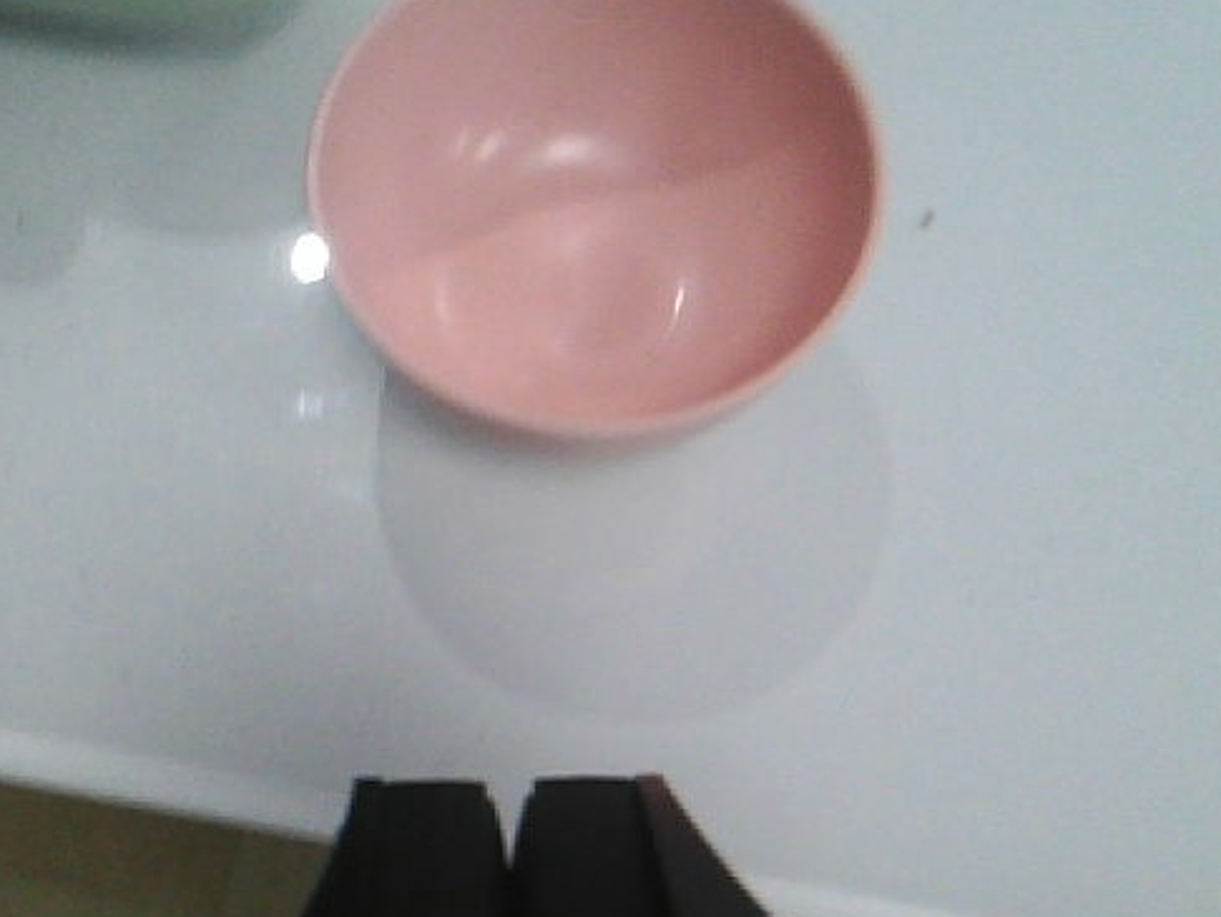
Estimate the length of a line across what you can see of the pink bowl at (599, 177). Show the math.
Physical size: about 13.4 cm
Opposite edges: (312, 200), (875, 200)
Size in the image = 875 - 312 = 563 px
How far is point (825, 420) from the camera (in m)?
0.334
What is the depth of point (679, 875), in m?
0.089
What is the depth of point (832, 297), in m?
0.291
